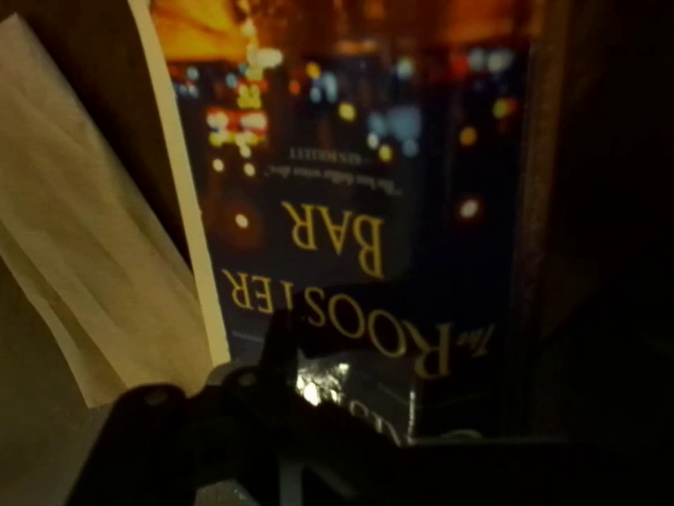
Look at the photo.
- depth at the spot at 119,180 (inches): 8.0
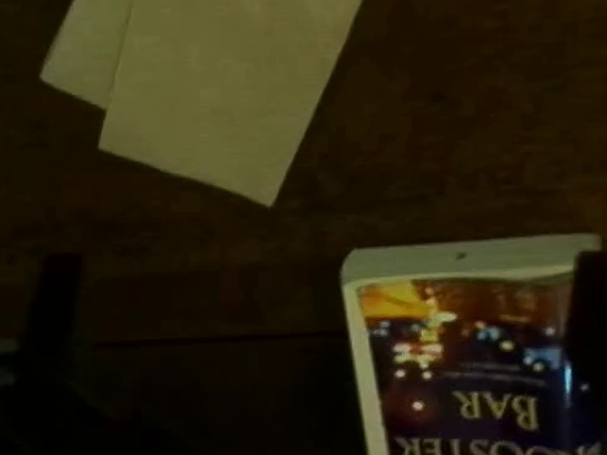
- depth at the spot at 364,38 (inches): 15.3
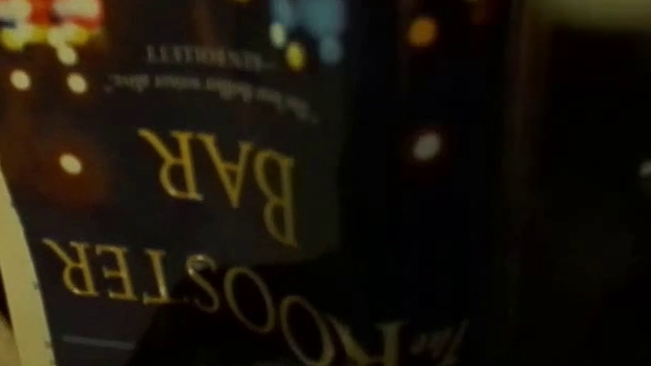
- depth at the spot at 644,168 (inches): 5.5
